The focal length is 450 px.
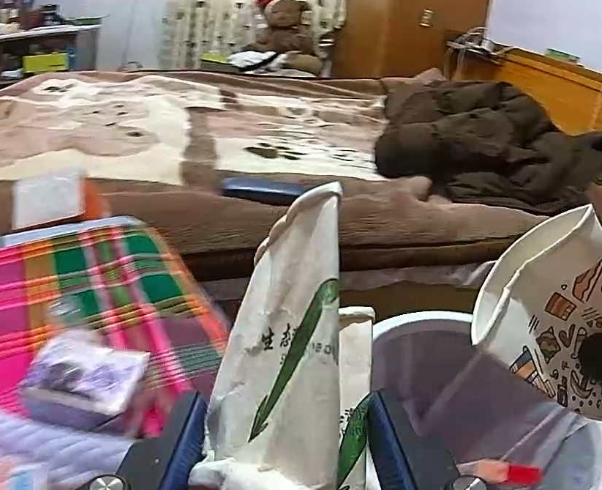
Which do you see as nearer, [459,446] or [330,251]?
[330,251]

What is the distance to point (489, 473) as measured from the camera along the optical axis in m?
0.284

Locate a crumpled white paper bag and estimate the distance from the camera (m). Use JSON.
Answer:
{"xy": [285, 404], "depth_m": 0.098}

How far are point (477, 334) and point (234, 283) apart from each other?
486 mm

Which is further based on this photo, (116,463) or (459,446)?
(459,446)

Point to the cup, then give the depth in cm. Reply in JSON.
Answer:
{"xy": [556, 324], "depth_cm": 17.1}

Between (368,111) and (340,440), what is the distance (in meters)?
1.483

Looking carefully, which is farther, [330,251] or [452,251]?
[452,251]

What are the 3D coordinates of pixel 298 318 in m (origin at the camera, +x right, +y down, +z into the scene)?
(-0.001, 0.018, 0.110)

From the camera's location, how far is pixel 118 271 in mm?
389

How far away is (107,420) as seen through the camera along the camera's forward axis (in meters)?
0.211

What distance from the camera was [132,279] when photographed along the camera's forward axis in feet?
1.254

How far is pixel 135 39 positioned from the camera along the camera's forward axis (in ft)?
7.757

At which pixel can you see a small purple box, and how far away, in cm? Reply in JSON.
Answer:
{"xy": [88, 382], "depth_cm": 22.7}

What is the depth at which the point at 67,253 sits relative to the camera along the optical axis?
397 mm

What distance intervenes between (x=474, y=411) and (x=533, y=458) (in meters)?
0.081

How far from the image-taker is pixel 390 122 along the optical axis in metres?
1.069

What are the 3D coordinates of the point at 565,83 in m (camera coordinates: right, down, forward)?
(0.959, -0.607, 1.368)

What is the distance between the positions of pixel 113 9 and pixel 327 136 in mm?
1932

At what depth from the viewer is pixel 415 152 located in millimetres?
897
